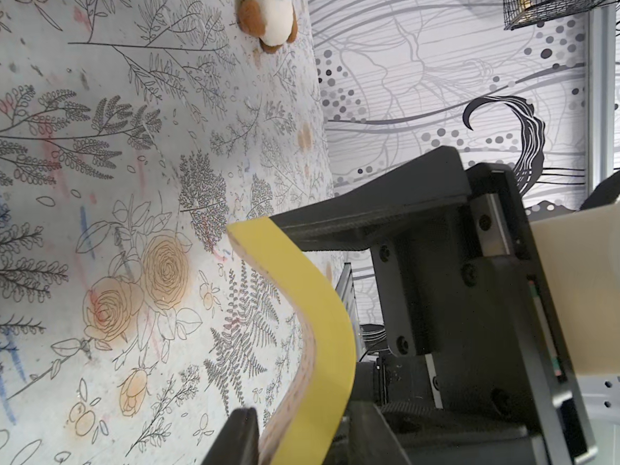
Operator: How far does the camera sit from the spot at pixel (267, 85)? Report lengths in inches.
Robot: 15 in
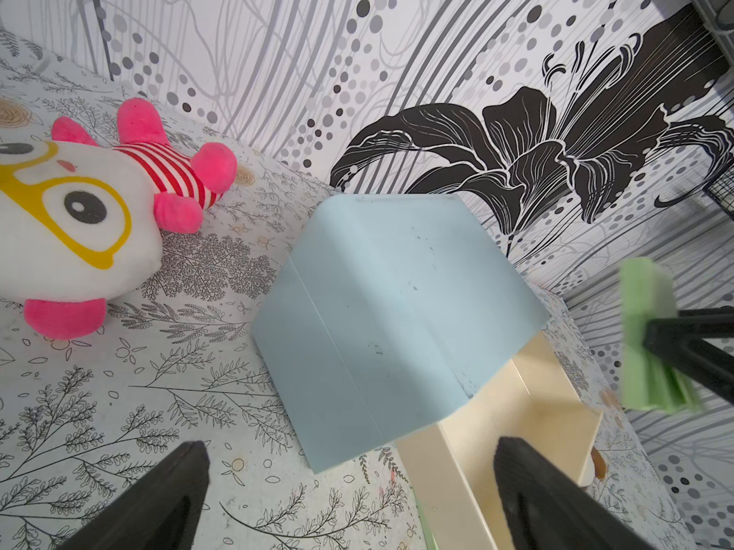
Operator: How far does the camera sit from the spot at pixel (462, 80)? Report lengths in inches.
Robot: 17 in
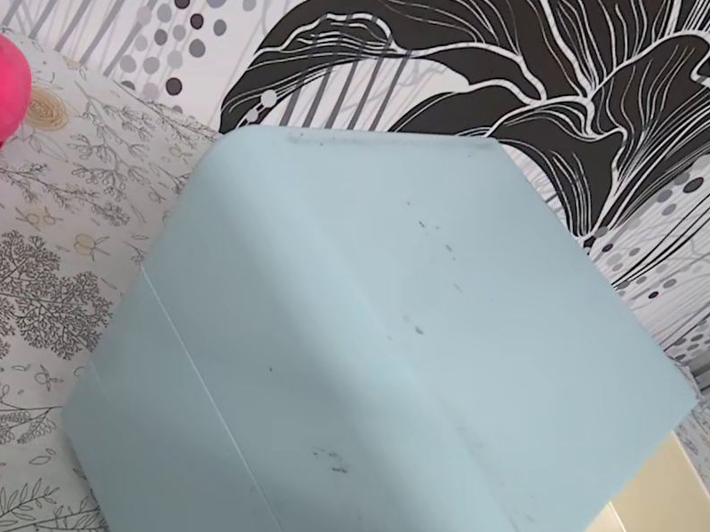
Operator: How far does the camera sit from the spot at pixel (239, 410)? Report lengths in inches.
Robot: 7 in
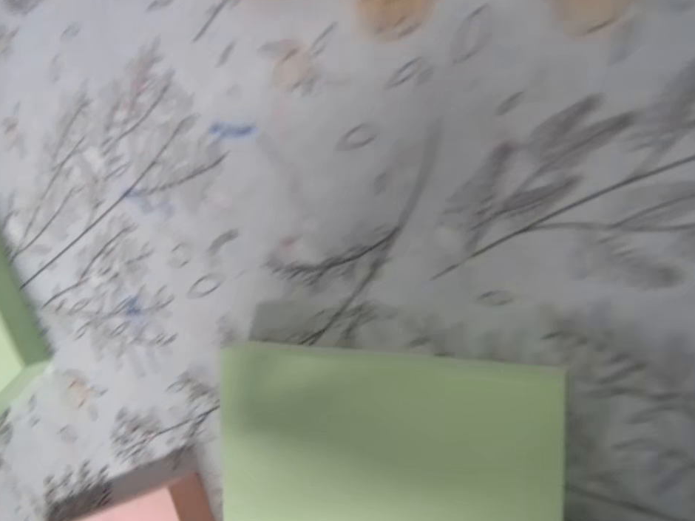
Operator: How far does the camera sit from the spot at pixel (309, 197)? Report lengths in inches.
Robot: 5 in
